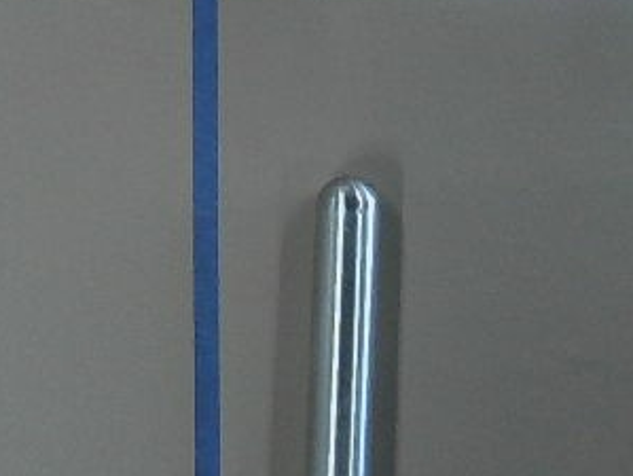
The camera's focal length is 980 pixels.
### I want to know how far the spot at (477, 348) is from the spot at (606, 312). Use inches. Format: JSON
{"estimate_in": 2.0}

### Measure the spot at (92, 83) to the spot at (197, 70), straight line. Use inches. Format: JSON
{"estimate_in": 1.6}

### distance the spot at (151, 326) and the spot at (79, 449)
Use inches. Format: JSON
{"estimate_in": 2.2}

### The spot at (477, 348) — depth, in inches? Format: JSON
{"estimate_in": 15.6}

### How much distance separates the camera from the spot at (197, 70), in inches? Format: JSON
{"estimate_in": 14.8}

### From the camera, how far is the spot at (606, 312), in inches? Format: JSON
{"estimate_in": 15.7}

### Checking: how far is the spot at (151, 326) from my camera right now, in inches? Format: JSON
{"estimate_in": 15.0}

